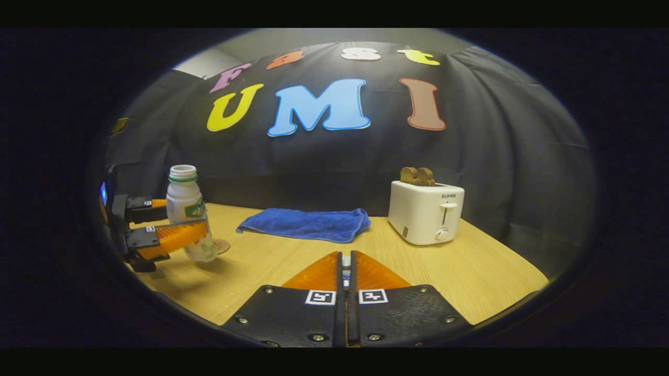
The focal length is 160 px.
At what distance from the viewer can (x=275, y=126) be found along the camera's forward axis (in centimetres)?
49.3

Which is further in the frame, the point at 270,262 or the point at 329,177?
the point at 329,177

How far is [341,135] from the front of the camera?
47.8 centimetres

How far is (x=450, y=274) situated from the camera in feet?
0.635

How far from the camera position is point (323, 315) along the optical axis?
0.051m

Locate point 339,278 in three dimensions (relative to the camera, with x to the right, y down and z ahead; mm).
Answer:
(3, 58, 92)

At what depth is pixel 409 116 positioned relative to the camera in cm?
42.1

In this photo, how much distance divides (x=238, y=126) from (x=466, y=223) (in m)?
1.039

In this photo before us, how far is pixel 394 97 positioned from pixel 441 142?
250mm

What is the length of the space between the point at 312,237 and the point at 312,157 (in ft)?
0.978

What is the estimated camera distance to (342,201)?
54.6 cm

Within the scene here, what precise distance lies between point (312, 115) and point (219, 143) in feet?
1.556

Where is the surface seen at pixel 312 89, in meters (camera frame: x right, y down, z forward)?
(-0.084, -0.472, 0.435)

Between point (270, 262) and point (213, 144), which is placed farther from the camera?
point (213, 144)

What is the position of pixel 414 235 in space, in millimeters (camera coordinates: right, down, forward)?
(182, 92, 321)

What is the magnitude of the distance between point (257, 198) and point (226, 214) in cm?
16.3

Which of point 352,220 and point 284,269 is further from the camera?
point 352,220

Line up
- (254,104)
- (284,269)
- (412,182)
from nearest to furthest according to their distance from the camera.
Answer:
(284,269)
(412,182)
(254,104)

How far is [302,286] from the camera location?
0.080 m

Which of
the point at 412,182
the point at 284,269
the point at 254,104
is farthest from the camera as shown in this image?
the point at 254,104

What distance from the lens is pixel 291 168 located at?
1.750ft

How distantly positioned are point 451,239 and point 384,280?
13.90 inches

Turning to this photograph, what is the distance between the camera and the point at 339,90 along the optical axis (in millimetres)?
425
